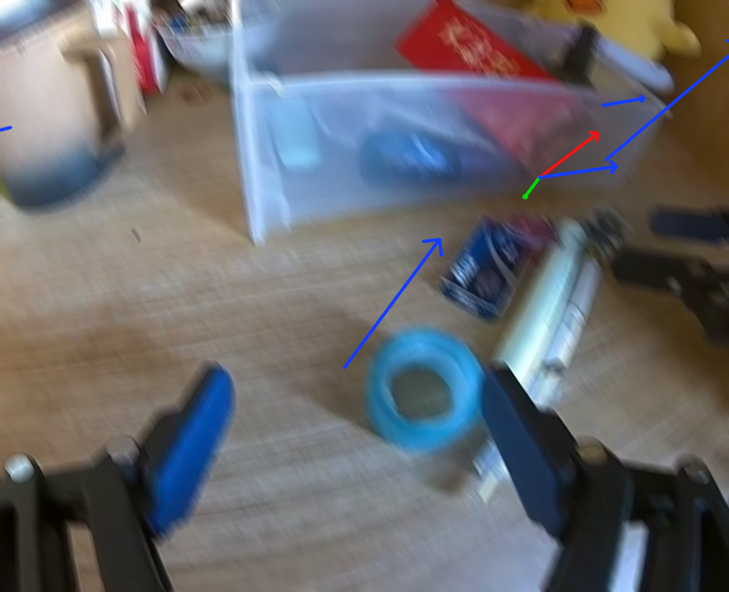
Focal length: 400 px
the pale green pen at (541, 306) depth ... 15 cm
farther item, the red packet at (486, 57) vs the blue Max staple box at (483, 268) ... the red packet
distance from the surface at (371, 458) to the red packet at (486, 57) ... 23 cm
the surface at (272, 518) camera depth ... 11 cm
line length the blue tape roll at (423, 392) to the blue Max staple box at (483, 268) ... 6 cm
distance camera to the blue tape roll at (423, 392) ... 14 cm
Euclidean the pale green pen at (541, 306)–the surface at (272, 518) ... 13 cm
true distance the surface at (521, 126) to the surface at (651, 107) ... 11 cm
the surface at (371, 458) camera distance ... 13 cm
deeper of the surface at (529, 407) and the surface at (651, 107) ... the surface at (651, 107)
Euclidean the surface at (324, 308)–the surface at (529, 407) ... 9 cm
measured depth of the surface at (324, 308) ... 16 cm
